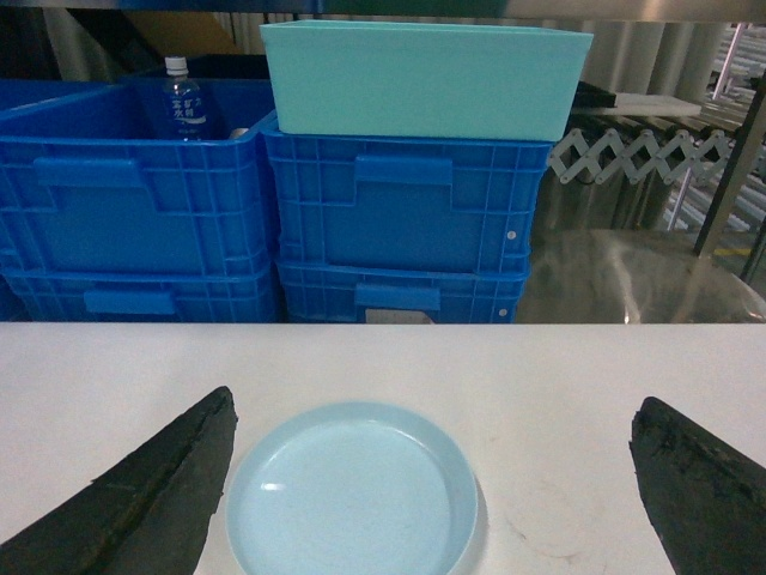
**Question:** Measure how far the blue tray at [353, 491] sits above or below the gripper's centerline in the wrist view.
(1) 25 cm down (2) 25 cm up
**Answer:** (1) 25 cm down

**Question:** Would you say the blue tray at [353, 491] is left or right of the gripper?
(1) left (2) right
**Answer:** (1) left

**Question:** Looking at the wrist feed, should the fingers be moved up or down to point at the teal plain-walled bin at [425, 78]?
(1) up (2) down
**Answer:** (1) up

